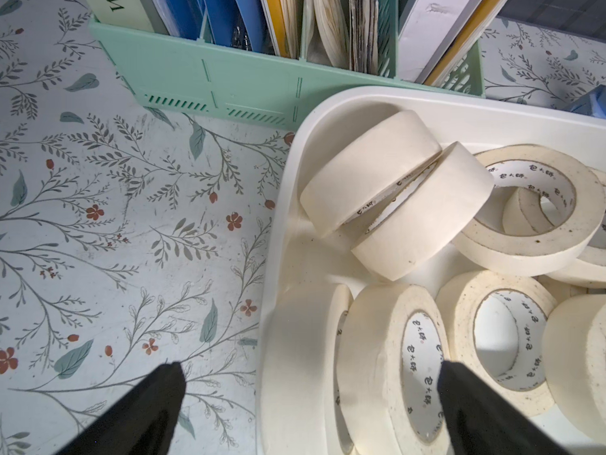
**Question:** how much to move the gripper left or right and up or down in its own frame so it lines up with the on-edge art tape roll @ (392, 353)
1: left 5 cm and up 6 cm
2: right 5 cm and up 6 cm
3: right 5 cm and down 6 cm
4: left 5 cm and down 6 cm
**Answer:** 3

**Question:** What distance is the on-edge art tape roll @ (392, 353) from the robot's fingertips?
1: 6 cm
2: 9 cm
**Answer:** 2

